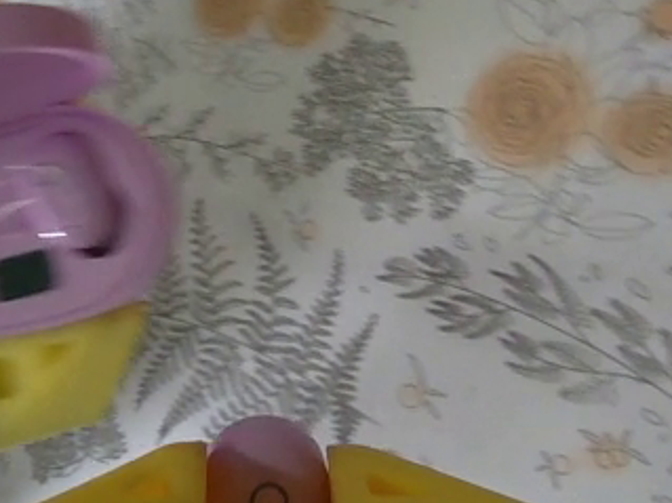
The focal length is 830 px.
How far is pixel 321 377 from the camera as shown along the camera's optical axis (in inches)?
12.08

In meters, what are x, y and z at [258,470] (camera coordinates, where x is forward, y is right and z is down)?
(0.087, -0.008, 0.023)

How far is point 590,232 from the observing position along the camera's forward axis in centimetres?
26.7

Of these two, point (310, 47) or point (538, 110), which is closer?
point (538, 110)

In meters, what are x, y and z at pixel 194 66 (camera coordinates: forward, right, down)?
(0.359, -0.063, -0.083)

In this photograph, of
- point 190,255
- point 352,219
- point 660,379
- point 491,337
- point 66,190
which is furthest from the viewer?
point 190,255

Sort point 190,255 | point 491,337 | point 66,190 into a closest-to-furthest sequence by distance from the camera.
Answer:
point 66,190
point 491,337
point 190,255

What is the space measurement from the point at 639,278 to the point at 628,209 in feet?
0.070

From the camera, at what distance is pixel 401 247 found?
29.8 cm

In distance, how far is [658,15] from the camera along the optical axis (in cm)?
26.4

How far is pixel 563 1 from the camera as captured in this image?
0.280m

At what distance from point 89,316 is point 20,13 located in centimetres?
6.0

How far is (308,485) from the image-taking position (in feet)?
0.285

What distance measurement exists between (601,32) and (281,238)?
13.7 cm

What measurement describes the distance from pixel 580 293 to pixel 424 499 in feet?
0.652

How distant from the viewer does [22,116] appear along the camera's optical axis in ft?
0.485

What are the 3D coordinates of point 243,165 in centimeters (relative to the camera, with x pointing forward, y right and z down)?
(33.8, -3.9, -3.6)

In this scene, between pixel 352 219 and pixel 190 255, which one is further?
pixel 190 255

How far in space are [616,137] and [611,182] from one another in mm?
14

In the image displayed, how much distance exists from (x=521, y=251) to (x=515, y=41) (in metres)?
0.074

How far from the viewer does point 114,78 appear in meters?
0.383

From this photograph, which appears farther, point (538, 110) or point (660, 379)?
point (538, 110)

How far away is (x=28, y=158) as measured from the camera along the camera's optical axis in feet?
0.475
